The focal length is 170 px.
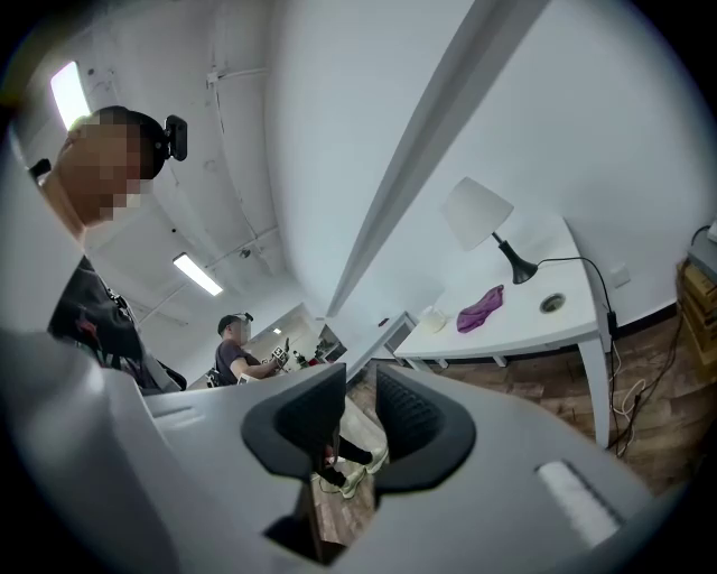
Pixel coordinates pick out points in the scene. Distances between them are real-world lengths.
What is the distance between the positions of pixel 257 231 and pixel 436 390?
3251 millimetres

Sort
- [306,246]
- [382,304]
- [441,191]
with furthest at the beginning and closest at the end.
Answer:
[306,246] → [382,304] → [441,191]

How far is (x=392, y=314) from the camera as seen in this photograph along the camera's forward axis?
184.4 centimetres

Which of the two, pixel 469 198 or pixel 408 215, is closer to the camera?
pixel 469 198

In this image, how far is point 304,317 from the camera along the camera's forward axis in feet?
15.80

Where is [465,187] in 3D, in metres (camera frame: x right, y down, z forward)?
(0.303, -0.282, 0.409)

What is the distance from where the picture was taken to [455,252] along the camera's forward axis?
89.9 cm

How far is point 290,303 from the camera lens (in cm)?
389.1

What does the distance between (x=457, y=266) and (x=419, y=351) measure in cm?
59.3

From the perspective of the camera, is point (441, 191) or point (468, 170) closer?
point (468, 170)

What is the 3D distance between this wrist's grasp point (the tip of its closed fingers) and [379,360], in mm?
3371

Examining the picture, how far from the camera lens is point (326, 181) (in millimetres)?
1160

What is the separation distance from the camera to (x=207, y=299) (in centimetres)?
322.9

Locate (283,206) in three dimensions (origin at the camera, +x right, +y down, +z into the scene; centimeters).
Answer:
(-106.9, -106.3, 208.3)

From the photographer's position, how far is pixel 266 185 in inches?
79.03

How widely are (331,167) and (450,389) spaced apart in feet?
4.35

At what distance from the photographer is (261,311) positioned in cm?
365.6

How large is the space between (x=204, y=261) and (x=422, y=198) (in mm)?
3375

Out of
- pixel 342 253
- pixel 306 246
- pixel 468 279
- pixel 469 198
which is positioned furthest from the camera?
pixel 306 246

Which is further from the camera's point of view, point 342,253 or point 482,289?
point 342,253

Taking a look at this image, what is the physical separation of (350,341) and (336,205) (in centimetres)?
316.3

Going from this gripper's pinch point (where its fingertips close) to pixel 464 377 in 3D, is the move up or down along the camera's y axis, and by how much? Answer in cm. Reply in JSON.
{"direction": "down", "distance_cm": 74.4}

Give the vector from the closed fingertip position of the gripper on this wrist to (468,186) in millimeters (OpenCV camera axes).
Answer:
(318, -337, 297)

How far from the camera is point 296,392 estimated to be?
0.223 feet

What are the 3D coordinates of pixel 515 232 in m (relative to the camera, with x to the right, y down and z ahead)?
(0.691, -0.231, 0.585)

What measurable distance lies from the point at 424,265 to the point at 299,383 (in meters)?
1.17

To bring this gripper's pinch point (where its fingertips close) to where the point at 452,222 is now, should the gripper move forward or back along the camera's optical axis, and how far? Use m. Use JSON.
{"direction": "forward", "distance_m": 0.389}
